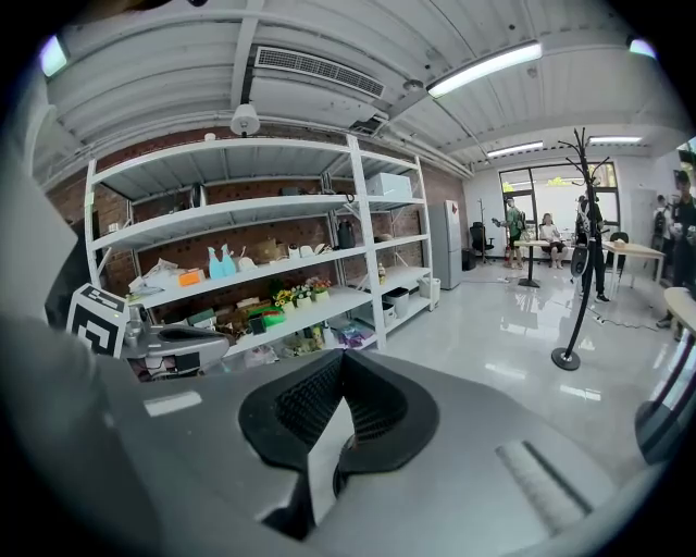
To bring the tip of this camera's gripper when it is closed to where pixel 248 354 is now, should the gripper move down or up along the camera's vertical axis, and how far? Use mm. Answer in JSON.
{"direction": "down", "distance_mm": 592}

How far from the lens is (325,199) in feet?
3.42

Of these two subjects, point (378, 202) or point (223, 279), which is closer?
point (223, 279)

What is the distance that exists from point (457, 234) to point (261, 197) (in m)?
2.86

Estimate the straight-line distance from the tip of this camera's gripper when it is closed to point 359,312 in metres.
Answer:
1.89

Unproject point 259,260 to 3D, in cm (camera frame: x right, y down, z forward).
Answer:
(-71.3, -14.1, 126.3)

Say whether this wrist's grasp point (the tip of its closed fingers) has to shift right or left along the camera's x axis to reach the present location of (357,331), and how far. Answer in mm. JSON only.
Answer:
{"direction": "right", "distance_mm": 110}

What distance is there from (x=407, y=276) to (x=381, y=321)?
57.4 centimetres

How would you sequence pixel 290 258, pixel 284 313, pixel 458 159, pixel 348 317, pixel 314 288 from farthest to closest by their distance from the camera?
pixel 458 159
pixel 348 317
pixel 314 288
pixel 284 313
pixel 290 258

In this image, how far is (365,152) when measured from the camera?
1185mm

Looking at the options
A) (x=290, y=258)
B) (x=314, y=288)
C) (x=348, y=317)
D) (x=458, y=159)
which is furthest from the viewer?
(x=458, y=159)

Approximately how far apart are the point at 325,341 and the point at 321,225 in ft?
3.83

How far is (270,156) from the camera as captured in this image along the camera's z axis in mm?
980

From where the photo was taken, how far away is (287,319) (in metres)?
1.13

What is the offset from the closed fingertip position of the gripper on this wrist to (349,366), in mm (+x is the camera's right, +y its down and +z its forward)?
(9, 4, -8)

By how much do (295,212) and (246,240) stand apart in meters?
0.53

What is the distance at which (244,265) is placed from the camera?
35.76 inches

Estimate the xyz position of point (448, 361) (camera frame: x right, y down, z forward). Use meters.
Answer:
(0.843, 0.690, 1.134)

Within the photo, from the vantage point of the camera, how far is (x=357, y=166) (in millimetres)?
1149

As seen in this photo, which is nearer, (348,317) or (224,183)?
(224,183)

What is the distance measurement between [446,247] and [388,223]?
3.390 feet

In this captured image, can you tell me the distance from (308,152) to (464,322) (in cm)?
223.1

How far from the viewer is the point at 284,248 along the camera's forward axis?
1.21 m

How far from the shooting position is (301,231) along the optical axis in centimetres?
161.0

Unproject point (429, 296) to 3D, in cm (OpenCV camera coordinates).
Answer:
(106.6, 24.1, 196.6)

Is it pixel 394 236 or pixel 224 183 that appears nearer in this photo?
pixel 224 183

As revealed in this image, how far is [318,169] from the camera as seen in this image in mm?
1411
